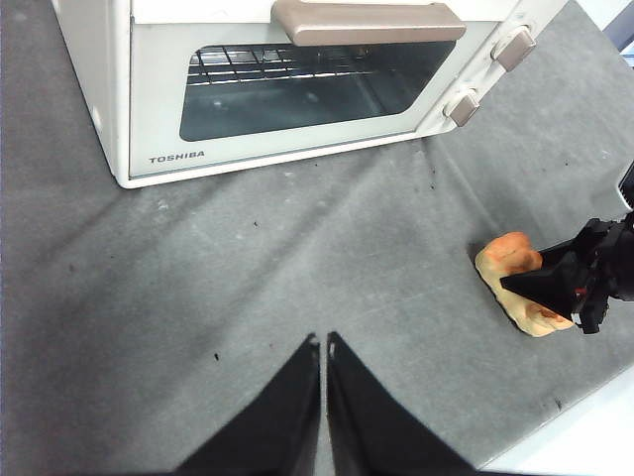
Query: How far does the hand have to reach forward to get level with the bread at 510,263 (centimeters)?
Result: 28.9
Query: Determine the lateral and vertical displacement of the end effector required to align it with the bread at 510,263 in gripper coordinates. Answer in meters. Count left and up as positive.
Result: (-0.181, -0.105)
